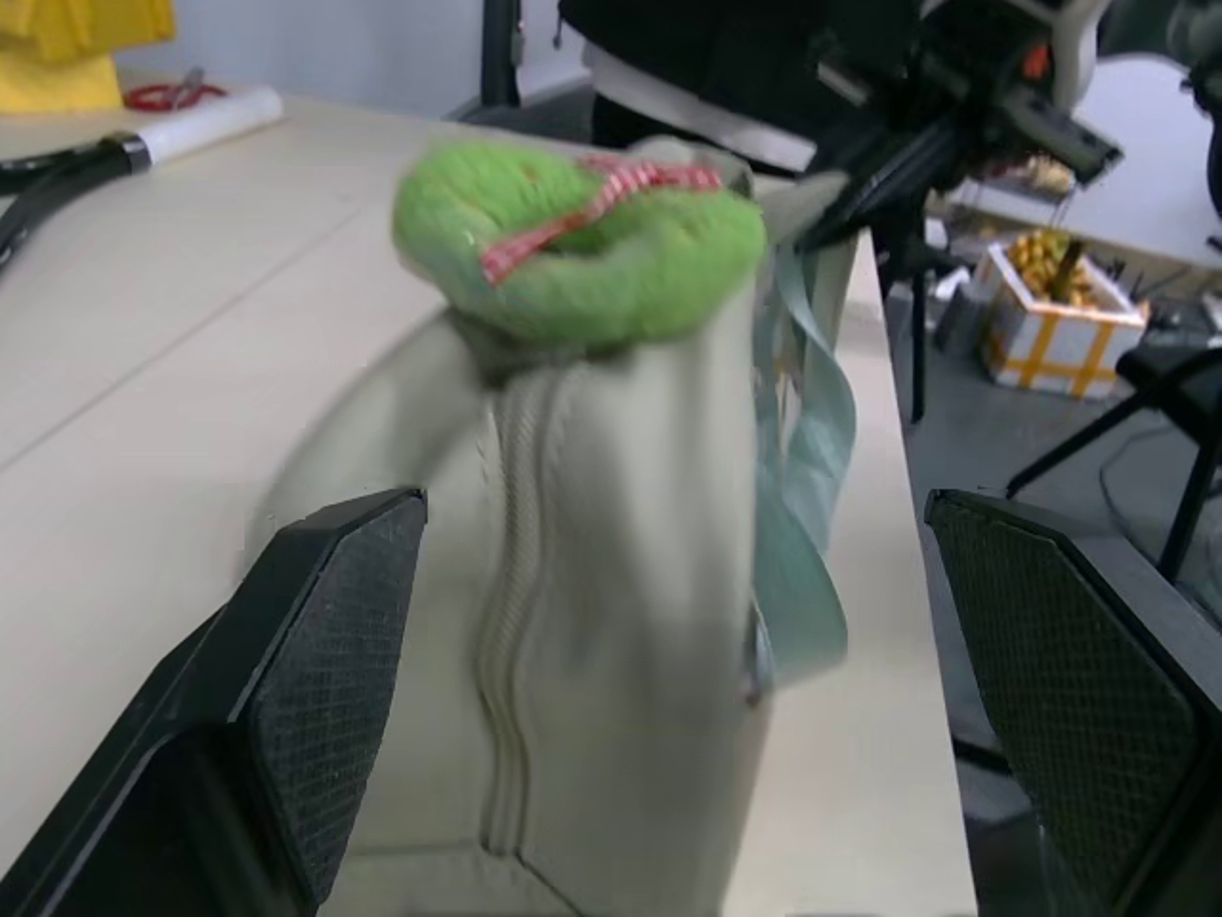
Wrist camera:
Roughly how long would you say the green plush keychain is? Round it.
7 cm end to end.
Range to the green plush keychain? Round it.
14 cm from the camera.
